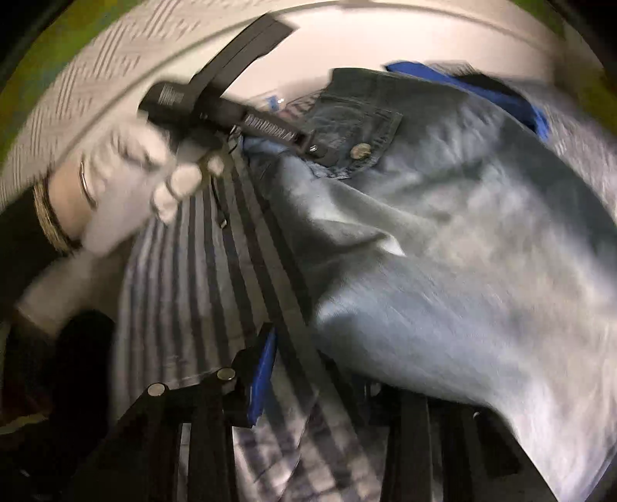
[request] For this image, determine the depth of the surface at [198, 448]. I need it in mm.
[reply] 40
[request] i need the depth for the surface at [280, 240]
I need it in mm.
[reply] 167
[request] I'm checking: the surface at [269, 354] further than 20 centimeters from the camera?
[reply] no
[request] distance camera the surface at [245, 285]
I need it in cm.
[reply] 15.2
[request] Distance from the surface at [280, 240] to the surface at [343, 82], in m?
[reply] 0.214
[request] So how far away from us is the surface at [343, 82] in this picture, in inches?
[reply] 8.5
